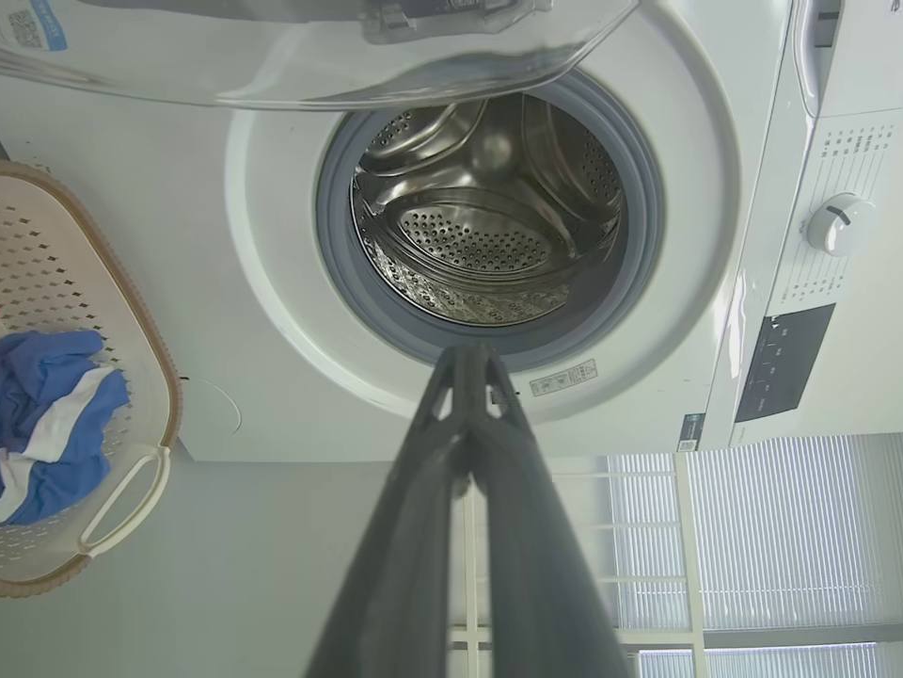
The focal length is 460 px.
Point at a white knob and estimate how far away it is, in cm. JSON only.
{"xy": [845, 217], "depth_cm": 42.5}
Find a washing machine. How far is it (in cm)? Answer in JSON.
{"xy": [385, 180], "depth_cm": 82.1}
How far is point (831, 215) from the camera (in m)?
0.423
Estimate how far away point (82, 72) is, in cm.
38.2
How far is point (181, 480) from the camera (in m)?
0.676
